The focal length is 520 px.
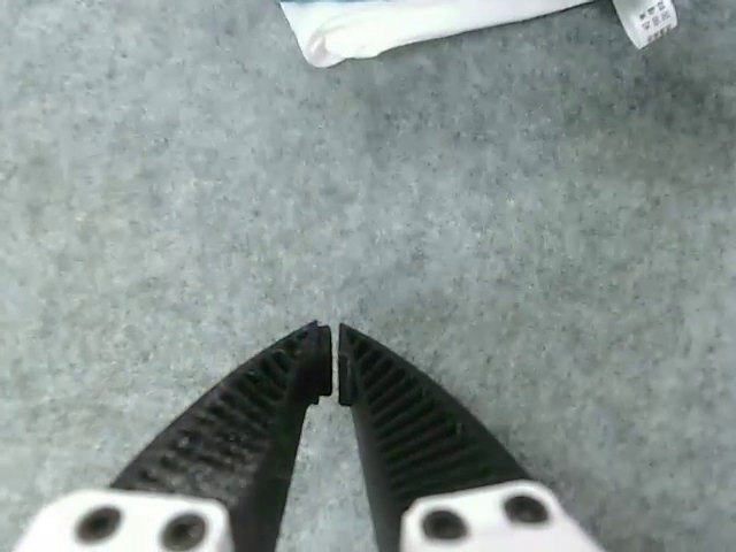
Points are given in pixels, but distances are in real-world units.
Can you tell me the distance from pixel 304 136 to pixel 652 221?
3.93 inches

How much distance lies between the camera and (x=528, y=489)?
0.263ft

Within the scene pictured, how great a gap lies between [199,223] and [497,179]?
86 mm

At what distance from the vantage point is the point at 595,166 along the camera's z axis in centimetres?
14.6

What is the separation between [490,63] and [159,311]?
0.119 m

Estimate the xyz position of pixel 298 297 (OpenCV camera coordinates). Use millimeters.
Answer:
(-18, 7, 145)

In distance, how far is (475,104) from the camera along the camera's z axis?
0.152 meters

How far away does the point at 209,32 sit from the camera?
0.528ft

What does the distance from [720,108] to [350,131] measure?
104 millimetres

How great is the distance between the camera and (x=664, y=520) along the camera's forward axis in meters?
0.129

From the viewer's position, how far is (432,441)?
94 millimetres

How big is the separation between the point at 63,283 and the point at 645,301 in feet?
0.528

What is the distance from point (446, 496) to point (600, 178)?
0.104 meters

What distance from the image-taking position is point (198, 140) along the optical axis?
0.509 feet

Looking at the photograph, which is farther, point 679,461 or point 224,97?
point 224,97

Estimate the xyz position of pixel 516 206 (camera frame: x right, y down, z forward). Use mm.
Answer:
(43, -18, 145)

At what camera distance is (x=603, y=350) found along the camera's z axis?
13.6 cm

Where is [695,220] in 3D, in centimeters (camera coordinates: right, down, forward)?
(9.0, -1.4, 14.1)

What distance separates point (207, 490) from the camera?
8.1 cm
